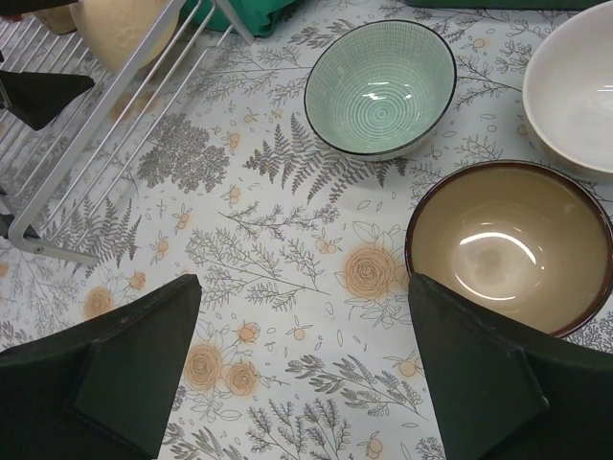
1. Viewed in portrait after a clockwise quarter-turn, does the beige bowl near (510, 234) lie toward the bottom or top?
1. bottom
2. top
1.
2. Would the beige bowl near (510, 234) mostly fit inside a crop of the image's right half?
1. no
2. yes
2.
